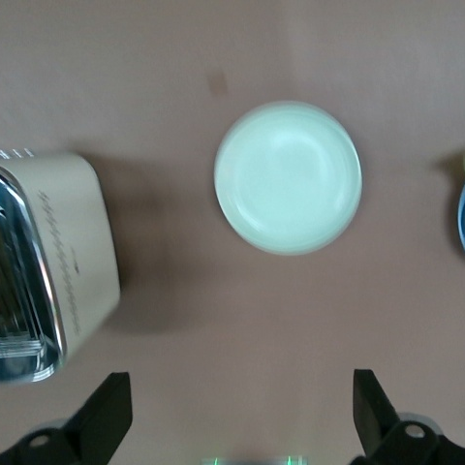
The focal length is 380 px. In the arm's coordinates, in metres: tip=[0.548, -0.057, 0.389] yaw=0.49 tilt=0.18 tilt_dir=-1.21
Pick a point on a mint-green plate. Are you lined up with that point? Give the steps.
Mint-green plate: at (288, 177)
Where the gripper would land: (267, 207)
Offset right in the image ~ 0.031 m
Offset up in the image ~ 0.041 m
Image right, in the arm's axes = (cos(yaw), sin(yaw)) = (cos(0.49), sin(0.49)) = (0.882, 0.471)
Image up, in the arm's axes = (-sin(yaw), cos(yaw)) = (-0.471, 0.882)
Move = offset right * image right + offset up * image up = 0.031 * (0.882, 0.471) + 0.041 * (-0.471, 0.882) = (0.008, 0.051) m
Goal = tip + move = (0.548, -0.057) + (0.008, 0.051) = (0.556, -0.006) m
Distance to move = sqrt(0.008**2 + 0.051**2) = 0.052 m
Lined up (within 0.02 m)? 0.052 >= 0.02, so no
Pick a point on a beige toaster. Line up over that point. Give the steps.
Beige toaster: at (24, 262)
Where the gripper would land: (267, 207)
Offset right in the image ~ -0.244 m
Offset up in the image ~ -0.017 m
Image right, in the arm's axes = (cos(yaw), sin(yaw)) = (cos(0.49), sin(0.49)) = (0.882, 0.471)
Image up, in the arm's axes = (-sin(yaw), cos(yaw)) = (-0.471, 0.882)
Move = offset right * image right + offset up * image up = -0.244 * (0.882, 0.471) + (-0.017) * (-0.471, 0.882) = (-0.207, -0.130) m
Goal = tip + move = (0.548, -0.057) + (-0.207, -0.130) = (0.341, -0.187) m
Distance to move = sqrt((-0.207)**2 + (-0.130)**2) = 0.244 m
Lined up to begin with (within 0.02 m)? 0.244 >= 0.02, so no
